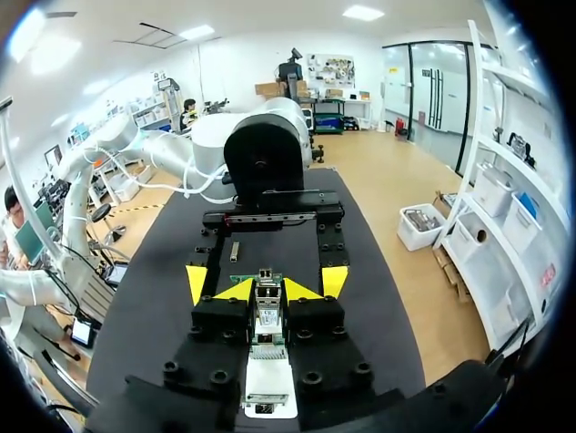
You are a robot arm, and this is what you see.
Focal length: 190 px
[request] Check which of the point at (415, 248) and the white stand at (269, 376) is farther from the camera. Use a full sentence.
[reply] Out of the point at (415, 248) and the white stand at (269, 376), the one further from the camera is the point at (415, 248).
[request] Check which of the point at (247, 62) and the point at (275, 252) is farther from the camera. Use a full sentence.
[reply] Out of the point at (247, 62) and the point at (275, 252), the one further from the camera is the point at (247, 62).
[request] Check which of the point at (336, 212) and the point at (257, 245) is farther from the camera. Use a full sentence.
[reply] Out of the point at (336, 212) and the point at (257, 245), the one further from the camera is the point at (257, 245).
[request] The point at (364, 293) — depth? Use a full sentence.
[reply] The z-distance from the camera to the point at (364, 293) is 34.0 centimeters.
[request] From the camera, how far is the point at (125, 281)? Use a full sentence.
[reply] The point at (125, 281) sits 35.8 centimeters from the camera.
